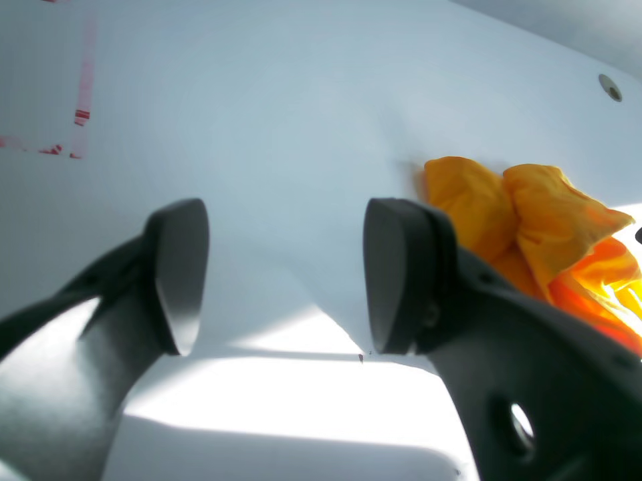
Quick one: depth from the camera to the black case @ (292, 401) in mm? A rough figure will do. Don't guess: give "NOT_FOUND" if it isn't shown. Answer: NOT_FOUND
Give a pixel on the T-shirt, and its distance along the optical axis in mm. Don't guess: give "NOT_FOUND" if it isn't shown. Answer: (536, 214), 359 millimetres
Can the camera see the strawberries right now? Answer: No.
